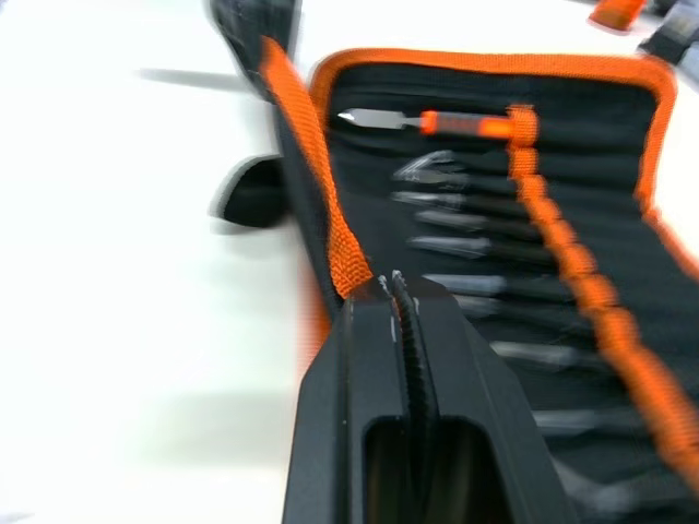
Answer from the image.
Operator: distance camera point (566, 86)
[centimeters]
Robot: 19.0
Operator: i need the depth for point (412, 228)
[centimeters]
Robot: 16.7
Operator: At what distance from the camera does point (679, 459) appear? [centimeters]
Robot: 11.1
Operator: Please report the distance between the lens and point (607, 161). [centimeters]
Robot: 19.4
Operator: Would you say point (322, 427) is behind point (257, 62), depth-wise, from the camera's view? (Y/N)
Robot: N
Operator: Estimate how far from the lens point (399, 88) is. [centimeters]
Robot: 18.9
